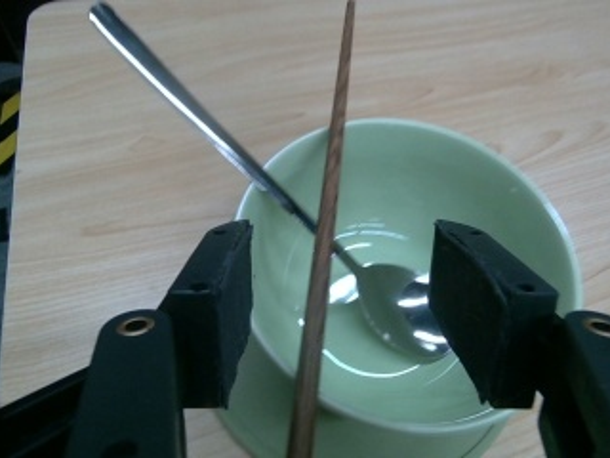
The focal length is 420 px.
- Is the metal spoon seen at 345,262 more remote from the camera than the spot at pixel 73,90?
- No.
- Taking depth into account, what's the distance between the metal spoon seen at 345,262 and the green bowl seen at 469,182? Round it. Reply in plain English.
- It comes to 6cm.
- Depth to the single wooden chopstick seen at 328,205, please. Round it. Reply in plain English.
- The single wooden chopstick seen at 328,205 sits about 14cm away.
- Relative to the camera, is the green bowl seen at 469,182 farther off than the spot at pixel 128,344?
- Yes.
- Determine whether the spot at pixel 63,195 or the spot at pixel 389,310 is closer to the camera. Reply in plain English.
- The spot at pixel 389,310 is in front.
